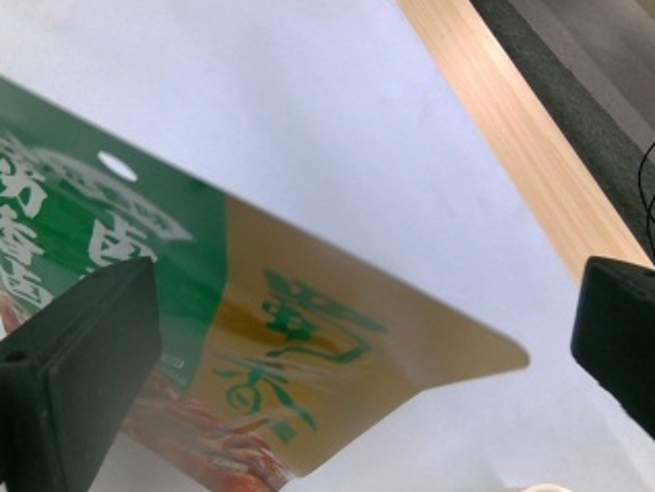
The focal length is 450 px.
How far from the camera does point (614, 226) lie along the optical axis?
37.2 centimetres

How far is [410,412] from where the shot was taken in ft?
0.883

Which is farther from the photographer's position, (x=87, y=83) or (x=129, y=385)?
(x=87, y=83)

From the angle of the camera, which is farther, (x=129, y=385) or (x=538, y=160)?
(x=538, y=160)

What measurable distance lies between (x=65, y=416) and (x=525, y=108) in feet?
1.407

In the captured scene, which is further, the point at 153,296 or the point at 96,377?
the point at 153,296

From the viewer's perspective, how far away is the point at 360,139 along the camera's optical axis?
342 millimetres

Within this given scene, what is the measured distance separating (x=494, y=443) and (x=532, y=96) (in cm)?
30.4

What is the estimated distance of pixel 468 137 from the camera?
0.360m

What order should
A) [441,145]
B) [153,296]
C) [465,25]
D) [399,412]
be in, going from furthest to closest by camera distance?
[465,25]
[441,145]
[399,412]
[153,296]

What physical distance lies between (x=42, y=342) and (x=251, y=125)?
0.949 ft

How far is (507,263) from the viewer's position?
12.64 inches

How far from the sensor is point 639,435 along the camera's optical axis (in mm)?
288

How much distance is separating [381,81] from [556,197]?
174 millimetres

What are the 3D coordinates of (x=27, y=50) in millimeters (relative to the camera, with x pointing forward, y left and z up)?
(325, 220, 143)

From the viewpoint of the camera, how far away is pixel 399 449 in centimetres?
26.0

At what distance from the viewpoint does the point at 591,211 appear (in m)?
0.373

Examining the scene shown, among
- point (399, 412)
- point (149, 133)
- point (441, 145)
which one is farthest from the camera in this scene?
point (441, 145)

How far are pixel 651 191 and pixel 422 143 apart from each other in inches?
45.30

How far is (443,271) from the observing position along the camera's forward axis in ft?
1.017

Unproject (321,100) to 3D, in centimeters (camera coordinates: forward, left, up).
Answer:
(35.1, 0.5, 11.4)

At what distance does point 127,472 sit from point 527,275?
28.0 cm

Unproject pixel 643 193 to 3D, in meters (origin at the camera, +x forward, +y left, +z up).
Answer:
(1.180, -0.832, 0.139)
